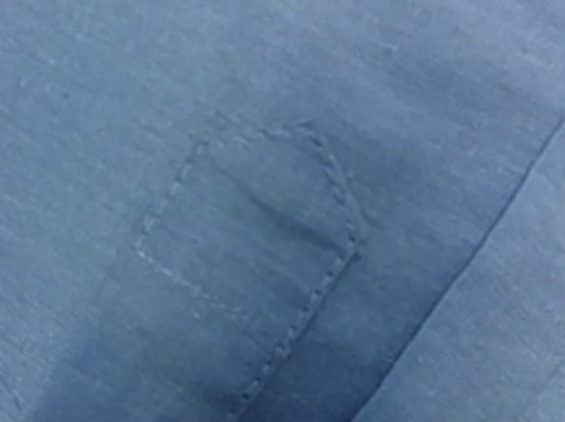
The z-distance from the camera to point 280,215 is 4 inches.
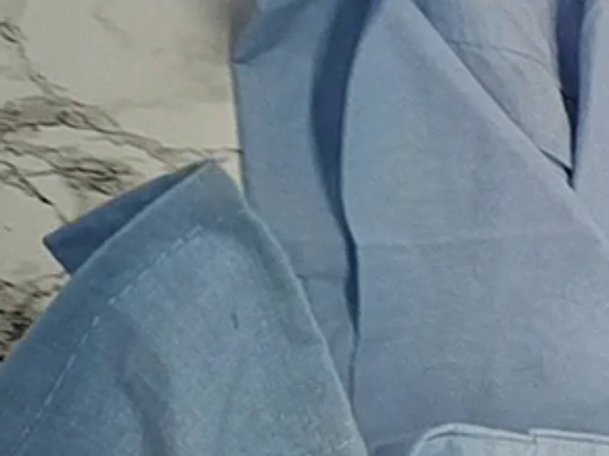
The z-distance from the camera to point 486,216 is 12 inches.
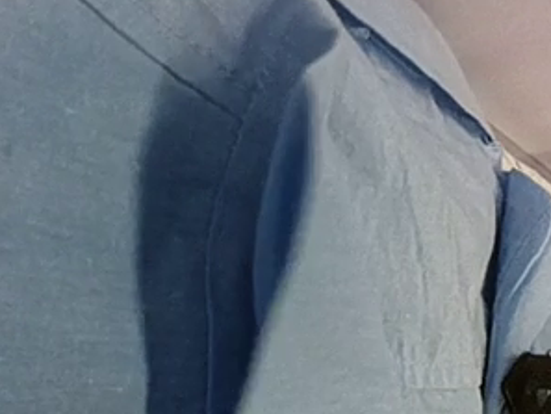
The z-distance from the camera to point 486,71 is 12 inches.
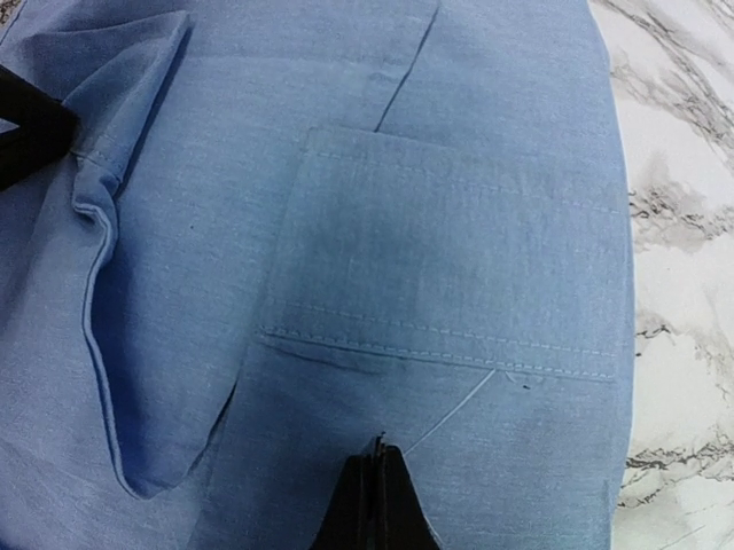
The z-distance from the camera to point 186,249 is 4 inches.
